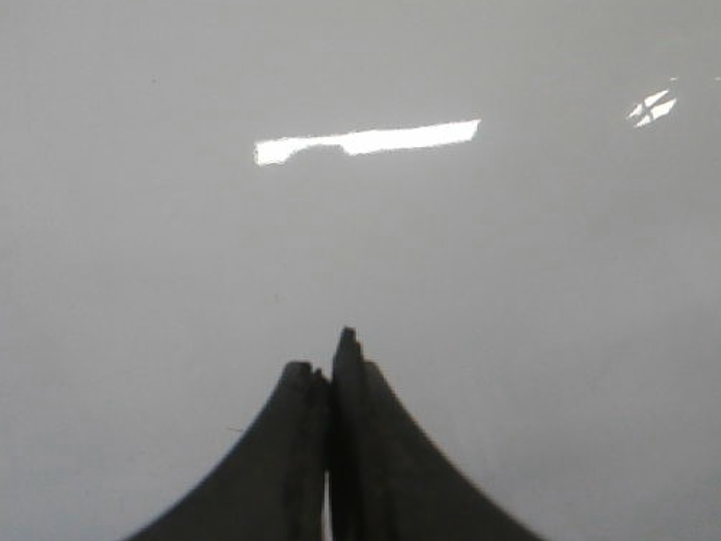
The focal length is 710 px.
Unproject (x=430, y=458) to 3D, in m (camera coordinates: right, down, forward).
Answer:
(0.009, 0.024, 0.091)

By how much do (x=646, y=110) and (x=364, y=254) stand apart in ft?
0.59

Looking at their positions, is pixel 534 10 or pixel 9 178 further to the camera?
pixel 534 10

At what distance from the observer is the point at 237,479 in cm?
8.3

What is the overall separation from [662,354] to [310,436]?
363 millimetres

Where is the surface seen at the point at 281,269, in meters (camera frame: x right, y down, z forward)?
(-0.041, -0.001, 0.370)

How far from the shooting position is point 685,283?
41.3 cm

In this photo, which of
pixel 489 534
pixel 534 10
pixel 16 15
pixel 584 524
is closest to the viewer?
pixel 489 534

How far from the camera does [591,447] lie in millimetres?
411

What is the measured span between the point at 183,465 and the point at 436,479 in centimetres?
31.0

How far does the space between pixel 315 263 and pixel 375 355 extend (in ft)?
0.20

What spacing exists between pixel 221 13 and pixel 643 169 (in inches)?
9.67

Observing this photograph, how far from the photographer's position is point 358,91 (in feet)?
1.22

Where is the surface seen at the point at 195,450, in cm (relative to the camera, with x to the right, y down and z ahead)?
(-8.6, 9.4, 36.9)

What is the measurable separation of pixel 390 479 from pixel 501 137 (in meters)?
0.33

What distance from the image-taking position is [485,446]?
40.0 cm

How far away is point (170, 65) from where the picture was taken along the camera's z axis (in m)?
0.35

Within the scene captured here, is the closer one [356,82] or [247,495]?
[247,495]

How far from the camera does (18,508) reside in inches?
13.91

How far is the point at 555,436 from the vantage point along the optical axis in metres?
0.41

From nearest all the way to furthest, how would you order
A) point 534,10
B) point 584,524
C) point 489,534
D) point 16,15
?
point 489,534 → point 16,15 → point 534,10 → point 584,524

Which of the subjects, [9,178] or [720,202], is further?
[720,202]

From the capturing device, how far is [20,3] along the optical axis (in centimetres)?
33.6
